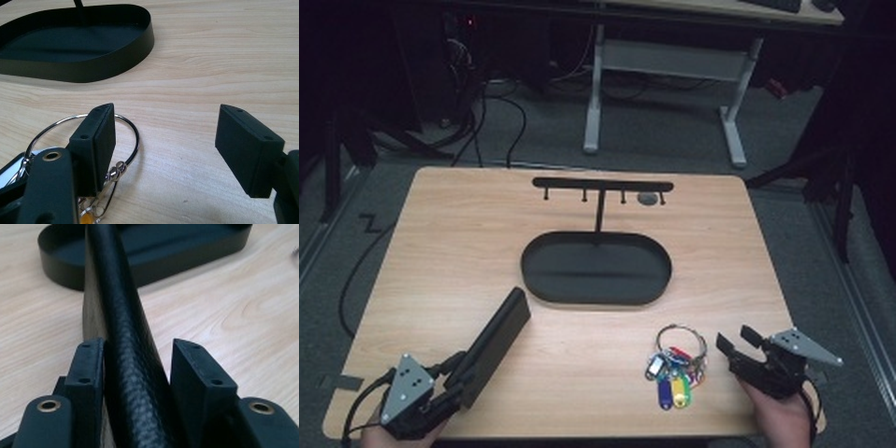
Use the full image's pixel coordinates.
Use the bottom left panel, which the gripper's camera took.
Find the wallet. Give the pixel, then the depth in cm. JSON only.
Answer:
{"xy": [125, 340], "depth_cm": 10.4}

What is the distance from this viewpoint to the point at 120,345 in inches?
4.01

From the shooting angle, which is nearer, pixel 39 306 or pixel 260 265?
pixel 39 306

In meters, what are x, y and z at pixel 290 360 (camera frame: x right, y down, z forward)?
(0.110, 0.020, 0.238)

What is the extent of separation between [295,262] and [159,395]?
35.6 cm

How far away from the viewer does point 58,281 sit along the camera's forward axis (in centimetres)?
29.2

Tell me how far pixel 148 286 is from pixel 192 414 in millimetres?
235

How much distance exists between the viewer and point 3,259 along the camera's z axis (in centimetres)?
33.1

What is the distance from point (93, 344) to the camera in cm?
9.8

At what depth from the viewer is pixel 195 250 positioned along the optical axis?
32.4 centimetres

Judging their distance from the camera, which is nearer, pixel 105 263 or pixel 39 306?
pixel 105 263

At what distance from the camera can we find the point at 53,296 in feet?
0.912

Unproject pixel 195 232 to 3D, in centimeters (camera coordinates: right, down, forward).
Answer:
(6.5, -15.2, 42.9)

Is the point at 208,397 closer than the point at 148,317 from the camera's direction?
Yes

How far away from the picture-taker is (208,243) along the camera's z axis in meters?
0.332

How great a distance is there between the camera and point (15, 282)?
293 mm

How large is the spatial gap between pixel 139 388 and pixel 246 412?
3.0 centimetres

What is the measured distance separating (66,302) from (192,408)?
0.219 metres
